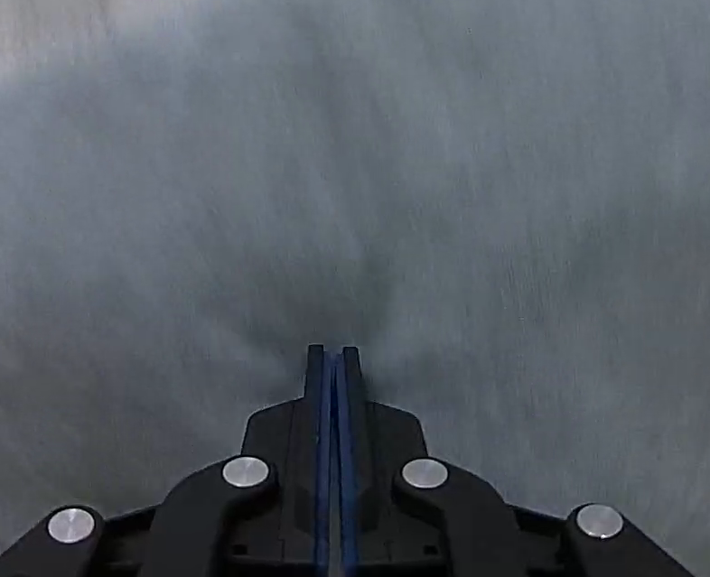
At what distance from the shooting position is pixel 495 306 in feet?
0.506

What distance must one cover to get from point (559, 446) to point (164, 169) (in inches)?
5.80

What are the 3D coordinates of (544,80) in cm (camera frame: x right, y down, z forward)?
(5.3, -5.6, 14.1)

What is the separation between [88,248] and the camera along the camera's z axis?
169mm

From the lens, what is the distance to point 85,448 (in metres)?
0.186

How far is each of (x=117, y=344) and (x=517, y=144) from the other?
0.139m

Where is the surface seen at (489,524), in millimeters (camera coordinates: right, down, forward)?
(19, 33, 71)

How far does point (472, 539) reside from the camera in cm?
6.8

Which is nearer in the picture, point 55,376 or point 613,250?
point 613,250

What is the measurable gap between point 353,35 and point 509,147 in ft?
0.179

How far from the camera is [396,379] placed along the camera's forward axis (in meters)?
0.160

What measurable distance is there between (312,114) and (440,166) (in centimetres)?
3.9

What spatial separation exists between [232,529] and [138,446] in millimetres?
124

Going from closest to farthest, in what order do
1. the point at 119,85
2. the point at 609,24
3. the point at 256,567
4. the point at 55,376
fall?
the point at 256,567, the point at 609,24, the point at 119,85, the point at 55,376

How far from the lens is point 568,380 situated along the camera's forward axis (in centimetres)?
15.4

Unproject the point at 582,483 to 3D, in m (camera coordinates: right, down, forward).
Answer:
(0.071, 0.063, 0.158)

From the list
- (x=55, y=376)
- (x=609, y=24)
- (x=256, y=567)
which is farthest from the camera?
(x=55, y=376)

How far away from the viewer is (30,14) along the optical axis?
0.181 m

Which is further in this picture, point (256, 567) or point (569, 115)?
point (569, 115)

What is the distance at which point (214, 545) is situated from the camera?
0.216 ft

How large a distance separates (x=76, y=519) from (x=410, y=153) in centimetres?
12.2

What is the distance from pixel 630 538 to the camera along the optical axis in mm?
67
